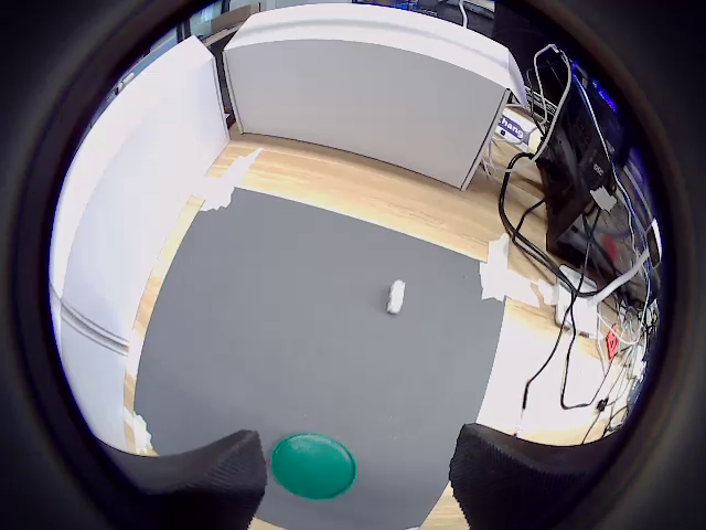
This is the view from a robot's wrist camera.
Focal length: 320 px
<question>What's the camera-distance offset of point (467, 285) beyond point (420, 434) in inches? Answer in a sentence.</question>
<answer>I'd say 2.4 inches.</answer>
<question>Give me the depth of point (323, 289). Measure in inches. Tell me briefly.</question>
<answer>Maybe 12.5 inches.</answer>
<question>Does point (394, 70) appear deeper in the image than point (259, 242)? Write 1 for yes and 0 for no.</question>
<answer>0</answer>
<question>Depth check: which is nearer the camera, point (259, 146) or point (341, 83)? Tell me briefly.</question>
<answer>Closer: point (341, 83)</answer>
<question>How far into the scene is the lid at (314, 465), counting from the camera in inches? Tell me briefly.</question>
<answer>Close to 9.6 inches.</answer>
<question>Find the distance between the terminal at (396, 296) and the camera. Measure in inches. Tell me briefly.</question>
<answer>Looks like 11.8 inches.</answer>
